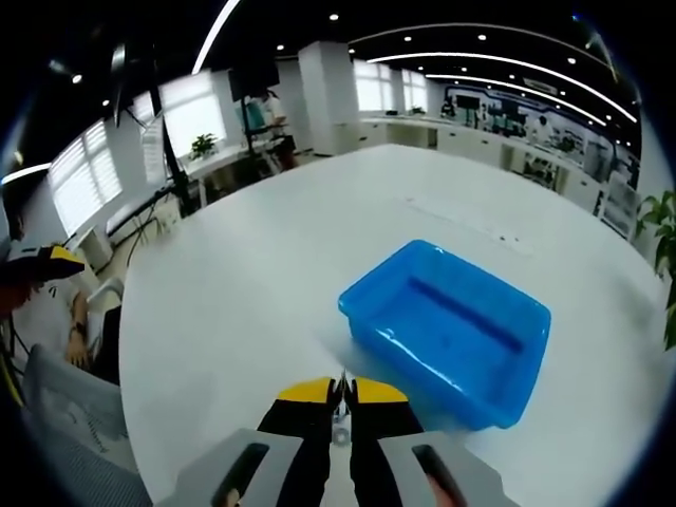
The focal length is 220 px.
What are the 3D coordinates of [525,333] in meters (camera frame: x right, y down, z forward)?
(0.180, 0.061, 0.156)

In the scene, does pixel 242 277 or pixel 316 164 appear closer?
pixel 242 277

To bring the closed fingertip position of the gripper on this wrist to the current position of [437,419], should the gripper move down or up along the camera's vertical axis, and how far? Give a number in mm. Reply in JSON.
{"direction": "down", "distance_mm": 57}

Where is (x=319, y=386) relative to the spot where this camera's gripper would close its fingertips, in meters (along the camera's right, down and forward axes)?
(-0.014, -0.009, -0.033)

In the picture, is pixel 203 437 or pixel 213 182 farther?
pixel 213 182

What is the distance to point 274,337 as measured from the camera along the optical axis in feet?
0.709

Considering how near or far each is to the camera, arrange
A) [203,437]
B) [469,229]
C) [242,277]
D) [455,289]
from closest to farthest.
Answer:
[203,437] < [455,289] < [242,277] < [469,229]

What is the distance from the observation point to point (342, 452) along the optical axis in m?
0.128

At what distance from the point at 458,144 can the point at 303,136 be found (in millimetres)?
3157

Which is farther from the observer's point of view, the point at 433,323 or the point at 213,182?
the point at 213,182

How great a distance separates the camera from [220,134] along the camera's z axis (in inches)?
116.74

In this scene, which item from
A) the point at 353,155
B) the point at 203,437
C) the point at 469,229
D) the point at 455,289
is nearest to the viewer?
the point at 203,437

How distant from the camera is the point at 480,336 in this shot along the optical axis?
0.603 feet

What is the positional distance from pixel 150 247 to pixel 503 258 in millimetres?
764

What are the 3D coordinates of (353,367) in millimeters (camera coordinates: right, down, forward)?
(11, 85, 185)

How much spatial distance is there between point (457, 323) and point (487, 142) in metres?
2.374

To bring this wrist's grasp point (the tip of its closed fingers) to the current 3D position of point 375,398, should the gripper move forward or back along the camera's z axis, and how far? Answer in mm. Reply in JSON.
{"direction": "back", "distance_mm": 43}

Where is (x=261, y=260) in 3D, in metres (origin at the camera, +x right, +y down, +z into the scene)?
(-0.118, -0.015, 0.319)

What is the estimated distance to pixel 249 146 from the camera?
142.7 cm

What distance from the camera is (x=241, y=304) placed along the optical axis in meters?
0.255

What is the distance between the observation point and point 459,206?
1.289ft

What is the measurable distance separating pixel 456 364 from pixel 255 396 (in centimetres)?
18.3

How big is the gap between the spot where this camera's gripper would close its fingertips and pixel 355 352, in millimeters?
72

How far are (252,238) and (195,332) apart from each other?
0.200 m

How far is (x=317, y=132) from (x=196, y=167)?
2599 mm

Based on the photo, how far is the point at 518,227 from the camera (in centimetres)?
32.4

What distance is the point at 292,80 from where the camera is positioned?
3077mm
